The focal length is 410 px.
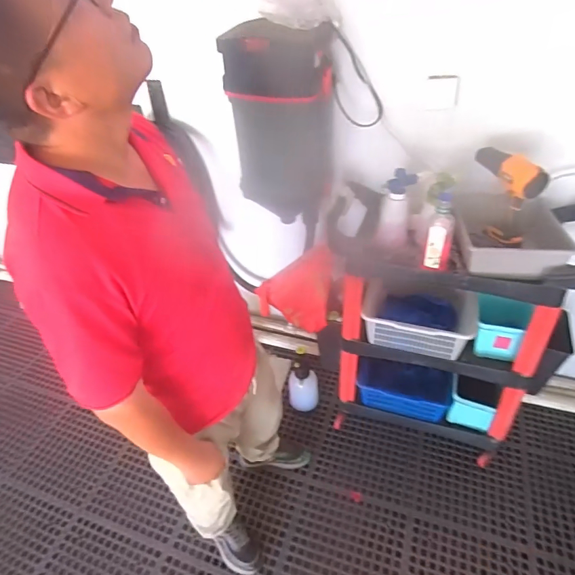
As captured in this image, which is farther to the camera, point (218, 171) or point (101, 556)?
point (218, 171)

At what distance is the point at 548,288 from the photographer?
114.6 centimetres

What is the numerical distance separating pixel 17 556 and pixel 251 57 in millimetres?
1876

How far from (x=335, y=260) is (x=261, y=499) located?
3.168 feet

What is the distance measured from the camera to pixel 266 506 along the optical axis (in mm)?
1580

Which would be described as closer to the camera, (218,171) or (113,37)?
(113,37)

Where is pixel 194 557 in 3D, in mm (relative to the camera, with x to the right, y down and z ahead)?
(-321, 934, 1432)

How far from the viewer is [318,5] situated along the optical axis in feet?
4.001

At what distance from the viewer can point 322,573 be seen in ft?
4.508

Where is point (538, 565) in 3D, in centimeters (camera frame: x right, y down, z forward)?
(82.5, 91.4, 135.6)

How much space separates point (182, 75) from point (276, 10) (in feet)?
1.827

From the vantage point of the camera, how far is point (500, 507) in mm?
1502

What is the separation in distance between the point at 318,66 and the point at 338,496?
1500 millimetres

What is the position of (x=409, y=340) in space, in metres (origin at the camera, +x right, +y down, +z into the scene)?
(0.413, 0.178, 1.403)

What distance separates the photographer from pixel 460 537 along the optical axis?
4.709ft

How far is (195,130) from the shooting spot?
1.740 meters

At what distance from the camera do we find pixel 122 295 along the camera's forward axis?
0.594 meters

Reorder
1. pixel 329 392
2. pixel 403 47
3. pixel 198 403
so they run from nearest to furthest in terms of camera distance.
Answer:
1. pixel 198 403
2. pixel 403 47
3. pixel 329 392

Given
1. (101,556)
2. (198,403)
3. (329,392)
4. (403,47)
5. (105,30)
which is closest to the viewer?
(105,30)

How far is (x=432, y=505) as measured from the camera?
1525 mm

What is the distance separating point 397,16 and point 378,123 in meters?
0.311

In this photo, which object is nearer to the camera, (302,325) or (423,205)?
(423,205)

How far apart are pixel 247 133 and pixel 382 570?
1.564 m
